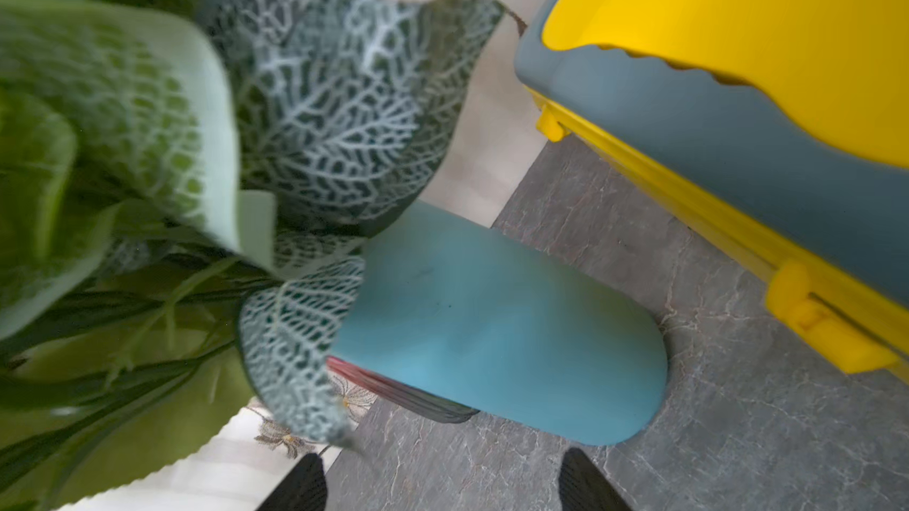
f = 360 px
What is the vertical displacement of the big green leaf at pixel (x=290, y=319) from the gripper axis in the end effector's frame in mm? Count up as positive. -> 31
How close are the fingertips to the blue vase, distance-wise in mm? -> 70
I need to line up with the big green leaf at pixel (x=290, y=319). How far sideways in mm? Count right as positive. -> -41
How far is the big green leaf at pixel (x=290, y=319) from me, looking through this camera in mm? -> 100
